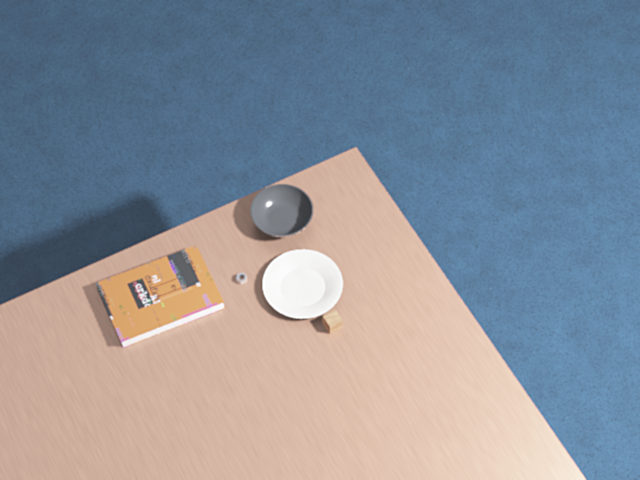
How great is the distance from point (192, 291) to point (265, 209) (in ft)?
0.805

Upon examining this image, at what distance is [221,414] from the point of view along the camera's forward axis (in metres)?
2.699

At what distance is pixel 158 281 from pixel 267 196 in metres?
0.292

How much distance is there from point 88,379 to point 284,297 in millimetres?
410

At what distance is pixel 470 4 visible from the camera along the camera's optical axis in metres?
4.064

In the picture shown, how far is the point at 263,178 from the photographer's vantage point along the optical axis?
3.743m

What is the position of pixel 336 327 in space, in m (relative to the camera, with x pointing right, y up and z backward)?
(0.032, -0.169, -2.784)

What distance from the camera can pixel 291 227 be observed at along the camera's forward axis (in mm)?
2918

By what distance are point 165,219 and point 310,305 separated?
95.0cm

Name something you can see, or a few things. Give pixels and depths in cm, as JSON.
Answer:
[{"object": "bowl", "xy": [282, 210], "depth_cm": 294.0}, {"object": "plate", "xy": [302, 283], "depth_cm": 284.8}]

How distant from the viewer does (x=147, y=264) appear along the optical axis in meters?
2.848

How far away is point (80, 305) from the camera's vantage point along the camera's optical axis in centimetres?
282.5

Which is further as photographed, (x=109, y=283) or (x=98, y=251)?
(x=98, y=251)

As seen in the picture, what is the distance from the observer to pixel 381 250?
2894 mm

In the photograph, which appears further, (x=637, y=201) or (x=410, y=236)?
(x=637, y=201)

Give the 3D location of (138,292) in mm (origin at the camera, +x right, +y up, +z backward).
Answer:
(-353, -102, -2814)

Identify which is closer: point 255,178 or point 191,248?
point 191,248

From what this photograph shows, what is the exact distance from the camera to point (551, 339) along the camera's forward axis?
11.447 ft
